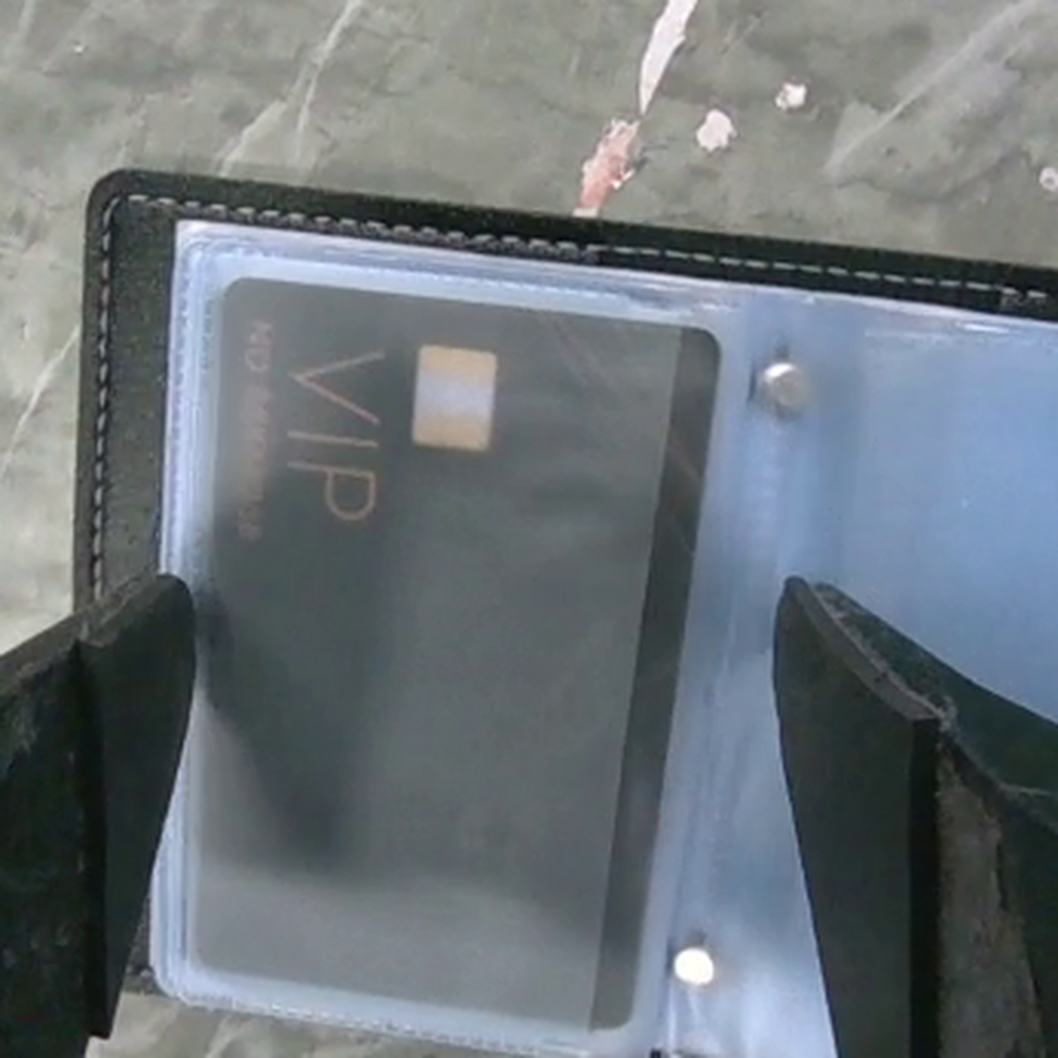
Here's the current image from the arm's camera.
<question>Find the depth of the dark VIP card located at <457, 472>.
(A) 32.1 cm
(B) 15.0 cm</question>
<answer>(B) 15.0 cm</answer>
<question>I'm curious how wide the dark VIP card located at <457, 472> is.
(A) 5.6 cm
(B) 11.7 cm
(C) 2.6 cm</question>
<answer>(A) 5.6 cm</answer>
